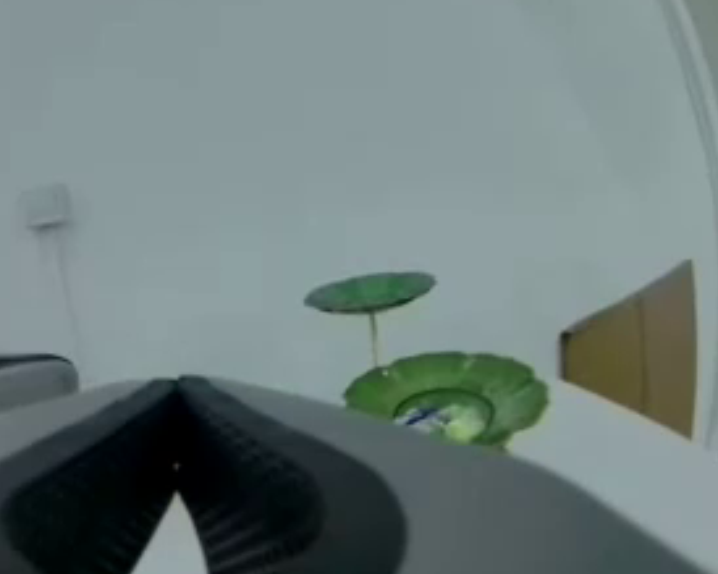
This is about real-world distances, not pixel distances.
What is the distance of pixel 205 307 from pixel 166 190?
0.242 meters

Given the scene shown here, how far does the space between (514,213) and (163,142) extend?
78.1cm

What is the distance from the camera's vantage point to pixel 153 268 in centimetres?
68.2

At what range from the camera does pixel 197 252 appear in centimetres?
70.7

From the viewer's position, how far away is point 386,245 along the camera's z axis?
2.749ft

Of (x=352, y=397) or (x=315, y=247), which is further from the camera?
(x=315, y=247)

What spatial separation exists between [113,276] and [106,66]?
43.2cm

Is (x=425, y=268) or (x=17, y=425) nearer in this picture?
(x=17, y=425)

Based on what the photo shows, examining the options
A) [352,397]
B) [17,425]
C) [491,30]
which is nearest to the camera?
[17,425]

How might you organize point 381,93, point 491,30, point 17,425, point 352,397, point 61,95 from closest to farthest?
point 17,425 < point 352,397 < point 61,95 < point 381,93 < point 491,30

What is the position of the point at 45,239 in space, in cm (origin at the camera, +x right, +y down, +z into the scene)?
(-58.6, -6.3, 59.5)

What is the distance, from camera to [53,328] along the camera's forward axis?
63.1 centimetres

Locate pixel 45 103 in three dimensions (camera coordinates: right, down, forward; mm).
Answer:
(-591, -344, 541)

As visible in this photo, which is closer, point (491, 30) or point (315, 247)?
point (315, 247)

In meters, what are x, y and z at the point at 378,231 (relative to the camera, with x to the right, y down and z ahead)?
(0.041, -0.108, 0.827)

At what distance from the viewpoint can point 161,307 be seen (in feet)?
2.297

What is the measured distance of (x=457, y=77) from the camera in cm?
84.6

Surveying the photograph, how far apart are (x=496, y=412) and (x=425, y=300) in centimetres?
47.1

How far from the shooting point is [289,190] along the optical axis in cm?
74.9

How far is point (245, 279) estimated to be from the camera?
0.747 m

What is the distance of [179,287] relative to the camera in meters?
0.706

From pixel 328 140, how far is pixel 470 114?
1.112ft

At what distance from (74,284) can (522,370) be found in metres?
0.730
